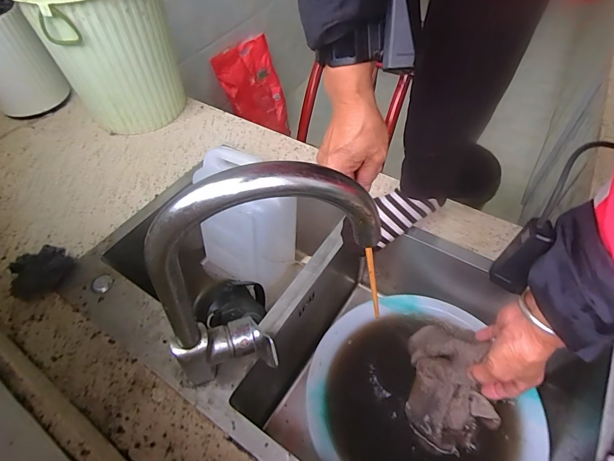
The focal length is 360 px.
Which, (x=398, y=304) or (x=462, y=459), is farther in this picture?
(x=398, y=304)

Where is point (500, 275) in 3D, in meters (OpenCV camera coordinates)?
(0.181, 0.042, 0.340)

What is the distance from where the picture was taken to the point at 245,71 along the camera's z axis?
5.874 ft

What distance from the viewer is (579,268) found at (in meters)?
0.275

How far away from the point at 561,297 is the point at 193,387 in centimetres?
41.1

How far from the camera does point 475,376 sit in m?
0.394

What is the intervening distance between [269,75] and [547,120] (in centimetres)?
134.8

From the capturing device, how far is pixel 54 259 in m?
0.561

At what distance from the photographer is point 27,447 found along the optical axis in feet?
1.568

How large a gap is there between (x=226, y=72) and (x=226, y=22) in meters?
0.210

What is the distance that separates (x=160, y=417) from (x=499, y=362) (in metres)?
0.387

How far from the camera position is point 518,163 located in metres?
1.725

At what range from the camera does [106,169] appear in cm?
75.7

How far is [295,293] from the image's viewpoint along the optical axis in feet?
1.759

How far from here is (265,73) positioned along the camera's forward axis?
72.23 inches

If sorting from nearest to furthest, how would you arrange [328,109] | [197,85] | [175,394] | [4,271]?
[175,394], [4,271], [328,109], [197,85]

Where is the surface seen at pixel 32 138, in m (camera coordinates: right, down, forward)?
(-0.631, -0.211, 0.835)

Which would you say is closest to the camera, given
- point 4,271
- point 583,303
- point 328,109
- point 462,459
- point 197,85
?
point 583,303

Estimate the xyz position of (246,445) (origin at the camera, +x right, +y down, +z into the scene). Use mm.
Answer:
(-69, 246, 417)

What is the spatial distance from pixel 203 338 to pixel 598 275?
360 millimetres

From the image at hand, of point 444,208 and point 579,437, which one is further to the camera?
point 444,208

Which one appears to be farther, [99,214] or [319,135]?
[319,135]

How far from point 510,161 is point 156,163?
5.335 ft
